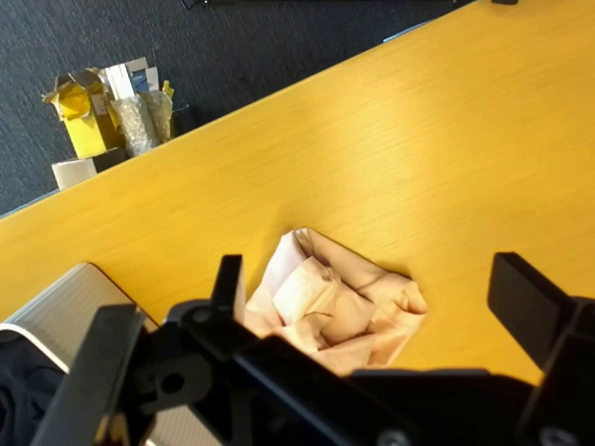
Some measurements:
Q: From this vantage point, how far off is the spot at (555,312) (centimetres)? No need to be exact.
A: 13 centimetres.
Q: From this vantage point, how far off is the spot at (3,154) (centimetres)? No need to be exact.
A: 127 centimetres.
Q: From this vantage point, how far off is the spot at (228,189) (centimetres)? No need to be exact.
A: 50 centimetres.
